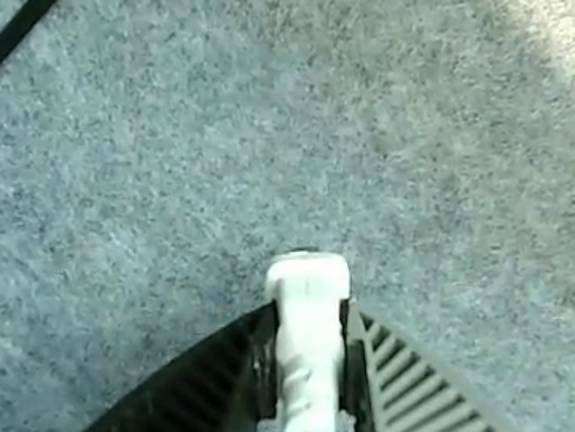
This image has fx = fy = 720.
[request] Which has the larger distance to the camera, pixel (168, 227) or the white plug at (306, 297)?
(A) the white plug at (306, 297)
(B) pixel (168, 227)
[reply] B
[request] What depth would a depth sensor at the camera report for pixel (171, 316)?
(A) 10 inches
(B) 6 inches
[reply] B
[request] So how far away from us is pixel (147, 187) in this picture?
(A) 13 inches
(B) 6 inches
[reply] B
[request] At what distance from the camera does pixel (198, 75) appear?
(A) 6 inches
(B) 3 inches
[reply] A
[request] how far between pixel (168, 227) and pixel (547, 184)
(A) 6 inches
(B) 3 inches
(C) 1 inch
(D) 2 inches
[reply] B
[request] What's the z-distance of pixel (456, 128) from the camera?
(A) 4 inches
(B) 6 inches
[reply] B
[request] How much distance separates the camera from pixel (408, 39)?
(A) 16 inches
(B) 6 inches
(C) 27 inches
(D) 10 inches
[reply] B
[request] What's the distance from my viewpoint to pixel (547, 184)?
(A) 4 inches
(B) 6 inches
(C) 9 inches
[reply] B
